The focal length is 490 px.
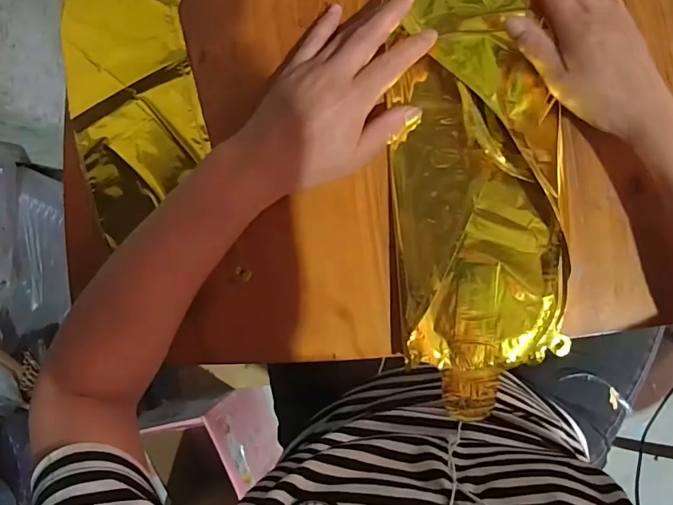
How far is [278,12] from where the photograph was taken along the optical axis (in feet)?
1.169

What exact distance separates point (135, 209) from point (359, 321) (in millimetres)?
203

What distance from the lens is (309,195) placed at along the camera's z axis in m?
0.357

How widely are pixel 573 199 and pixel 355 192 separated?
15.9cm

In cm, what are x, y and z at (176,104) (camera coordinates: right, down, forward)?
(-13.0, -11.5, 36.6)

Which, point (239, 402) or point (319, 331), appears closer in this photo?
point (319, 331)

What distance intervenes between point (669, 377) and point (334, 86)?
1.087 metres

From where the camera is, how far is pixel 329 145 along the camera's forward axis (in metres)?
0.314

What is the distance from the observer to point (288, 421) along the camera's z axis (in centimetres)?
56.3

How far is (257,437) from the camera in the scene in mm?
911

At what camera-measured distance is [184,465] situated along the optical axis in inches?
42.04

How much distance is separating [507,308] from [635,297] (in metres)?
0.103

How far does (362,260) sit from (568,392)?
12.67 inches

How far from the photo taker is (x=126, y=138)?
377 mm

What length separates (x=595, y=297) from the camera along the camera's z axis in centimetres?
32.5

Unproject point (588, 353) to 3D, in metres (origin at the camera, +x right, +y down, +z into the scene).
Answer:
(0.285, 0.117, 0.501)

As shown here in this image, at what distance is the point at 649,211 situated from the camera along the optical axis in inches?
12.37

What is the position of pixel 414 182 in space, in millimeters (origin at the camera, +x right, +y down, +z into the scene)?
(55, -50, 344)

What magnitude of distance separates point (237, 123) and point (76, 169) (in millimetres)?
159
